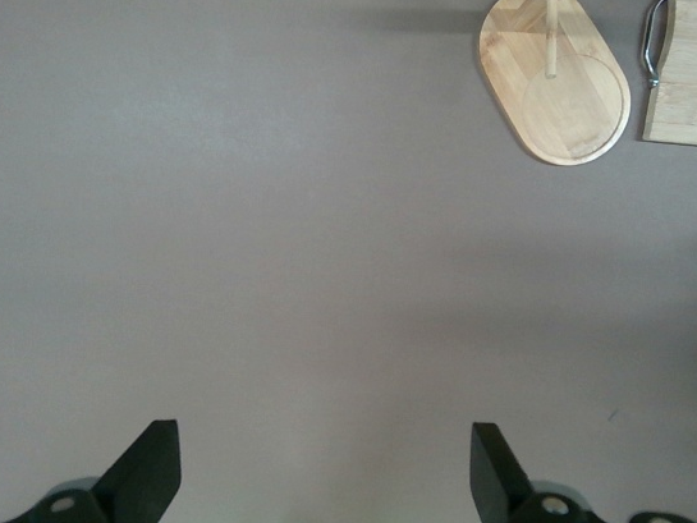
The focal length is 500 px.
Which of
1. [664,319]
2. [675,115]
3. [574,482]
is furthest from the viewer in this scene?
[574,482]

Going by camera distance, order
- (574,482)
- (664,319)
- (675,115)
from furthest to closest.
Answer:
(574,482), (664,319), (675,115)

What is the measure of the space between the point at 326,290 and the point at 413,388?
175 mm

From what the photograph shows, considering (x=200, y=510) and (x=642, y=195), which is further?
(x=200, y=510)

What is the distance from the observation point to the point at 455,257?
62.7cm

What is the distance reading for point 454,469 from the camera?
0.676 metres

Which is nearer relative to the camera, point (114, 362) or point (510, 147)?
point (510, 147)

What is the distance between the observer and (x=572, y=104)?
58.2 centimetres

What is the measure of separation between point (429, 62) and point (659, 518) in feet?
1.878

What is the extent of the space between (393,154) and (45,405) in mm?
585

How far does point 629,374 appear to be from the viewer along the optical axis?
0.642 meters

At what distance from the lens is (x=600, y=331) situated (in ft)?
2.083

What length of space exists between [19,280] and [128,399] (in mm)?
213

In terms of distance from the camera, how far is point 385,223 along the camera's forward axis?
24.58 inches

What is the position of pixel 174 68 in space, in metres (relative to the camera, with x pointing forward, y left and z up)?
(0.605, 0.212, 0.235)

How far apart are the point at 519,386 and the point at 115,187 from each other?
58.5 cm

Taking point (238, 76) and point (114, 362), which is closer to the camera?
point (238, 76)

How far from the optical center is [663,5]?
565 mm

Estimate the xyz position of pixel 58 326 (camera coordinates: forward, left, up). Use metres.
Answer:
(0.666, 0.390, -0.088)

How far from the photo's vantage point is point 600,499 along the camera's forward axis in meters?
0.673

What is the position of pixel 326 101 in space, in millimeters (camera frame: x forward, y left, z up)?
(603, 26, 194)

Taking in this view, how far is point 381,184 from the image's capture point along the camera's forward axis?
617mm

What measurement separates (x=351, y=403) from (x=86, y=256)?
0.398 metres
